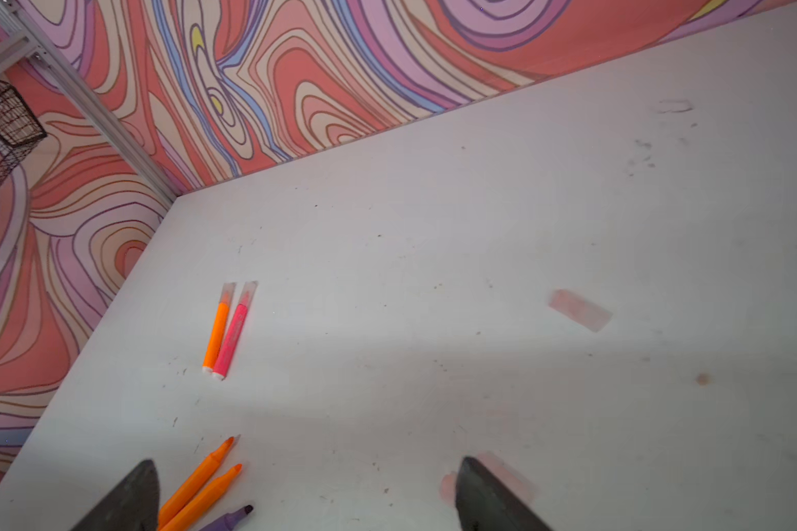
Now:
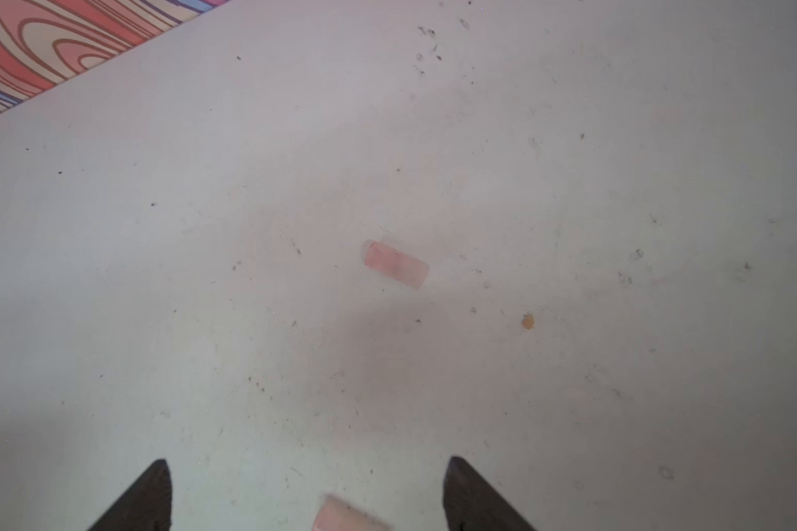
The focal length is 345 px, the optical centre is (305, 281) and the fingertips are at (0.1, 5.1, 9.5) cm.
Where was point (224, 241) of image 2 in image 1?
[429, 269]
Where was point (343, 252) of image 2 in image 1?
[530, 293]
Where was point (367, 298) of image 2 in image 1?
[546, 328]
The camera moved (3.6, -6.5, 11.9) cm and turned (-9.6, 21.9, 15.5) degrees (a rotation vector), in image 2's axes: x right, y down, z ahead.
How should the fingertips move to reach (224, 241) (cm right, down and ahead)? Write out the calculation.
Match in image 1: (429, 269)
Lens distortion: small
With the camera's turn undone = (429, 269) rotated by (9.6, -21.9, -15.5) degrees = (280, 198)
Disparity in x = 280 - 224 = 56 px
Pixels from centre = 280 - 305 = -25 px
Depth = (focal length · move right - pixels from centre · move ahead) / disparity = (345 · 3.6 - (-25) · 11.9) / 56 = (1242 - (-297.5)) / 56 = 1539.5 / 56 = 27.5 cm
Right of the camera ≈ -6.5 cm
Down from the camera ≈ -2.9 cm
Offset = (right, down, depth) - fingertips = (-6.5, -2.9, 27.5) - (0.1, 5.1, 9.5) = (-6.6, -8.0, 18.0) cm
If I closed now, would that point be between the fingertips? no
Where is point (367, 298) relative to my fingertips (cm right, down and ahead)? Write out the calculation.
Match in image 1: (546, 328)
Lens distortion: small
With the camera's turn undone = (546, 328) rotated by (9.6, -21.9, -15.5) degrees = (382, 227)
Disparity in y = 227 - 298 = -71 px
Pixels from centre = 227 - 281 = -54 px
Depth = (focal length · move down - pixels from centre · move ahead) / disparity = (345 · (-6.5) - (-54) · 11.9) / (-71) = (-2242.5 - (-642.6)) / (-71) = -1599.9 / (-71) = 22.5 cm
Right of the camera = (x - centre x) · depth / focal length = (367 - 305) · 22.5 / 345 = 4.0 cm
Down from the camera = (y - centre y) · depth / focal length = (298 - 281) · 22.5 / 345 = 1.1 cm
Offset = (right, down, depth) - fingertips = (4.0, 1.1, 22.5) - (0.1, 5.1, 9.5) = (3.9, -4.0, 13.0) cm
If I closed now, would that point be between the fingertips? no
